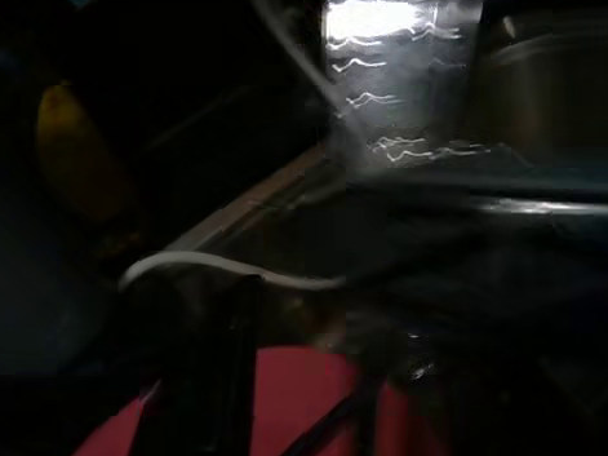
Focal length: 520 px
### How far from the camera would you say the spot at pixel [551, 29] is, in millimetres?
The estimated depth of the spot at pixel [551, 29] from the camera is 581 millimetres.

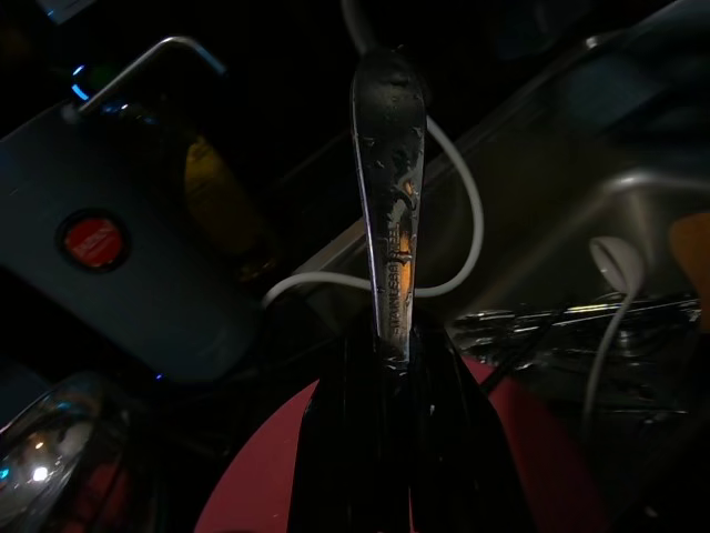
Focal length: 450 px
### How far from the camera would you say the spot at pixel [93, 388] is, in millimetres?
The estimated depth of the spot at pixel [93, 388] from the camera is 297 millimetres.

